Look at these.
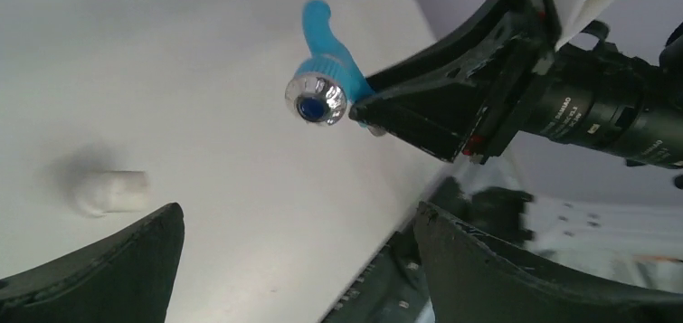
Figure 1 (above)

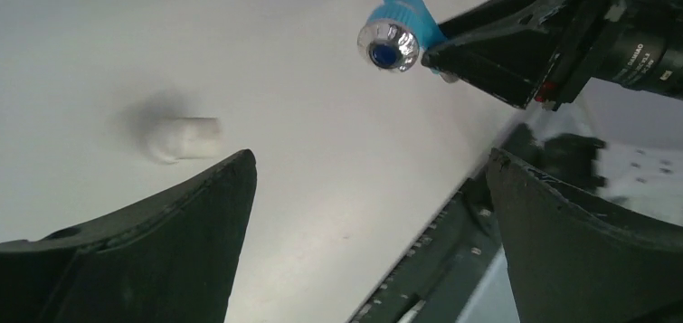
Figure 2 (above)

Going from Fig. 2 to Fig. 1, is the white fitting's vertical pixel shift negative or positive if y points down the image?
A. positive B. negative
A
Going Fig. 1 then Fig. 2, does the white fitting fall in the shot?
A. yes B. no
B
